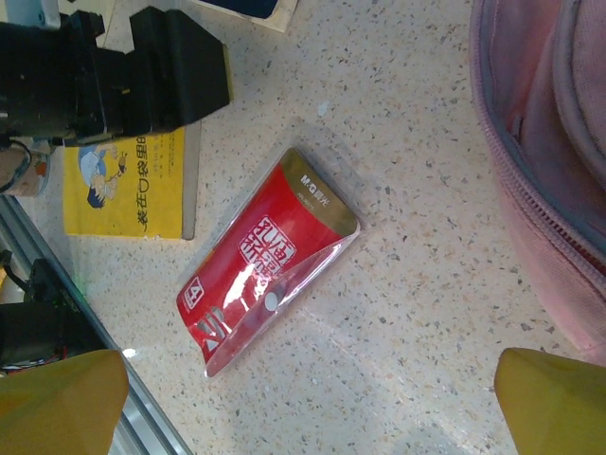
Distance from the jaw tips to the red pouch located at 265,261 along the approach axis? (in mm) About 149 millimeters.
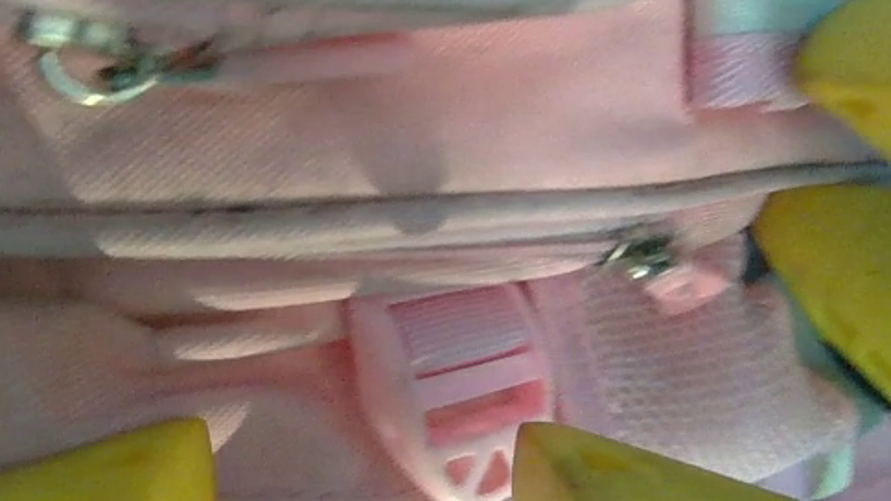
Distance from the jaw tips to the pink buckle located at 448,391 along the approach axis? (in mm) About 10 millimeters.
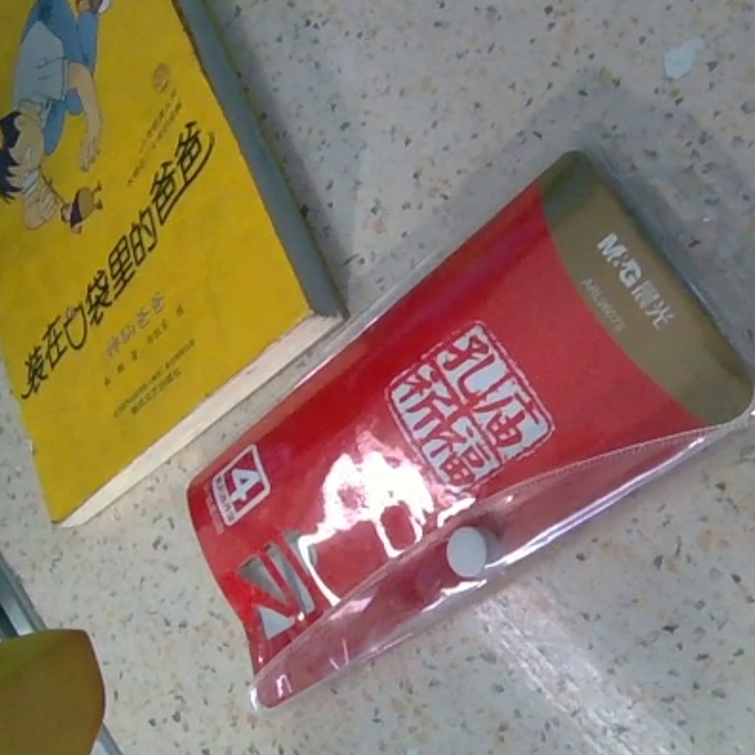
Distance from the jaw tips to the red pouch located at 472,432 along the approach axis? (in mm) About 97 millimeters.
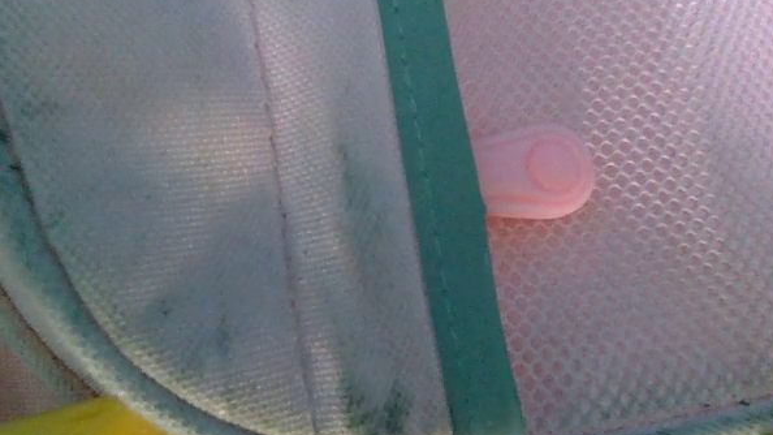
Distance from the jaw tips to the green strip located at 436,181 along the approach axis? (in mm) About 12 millimeters.
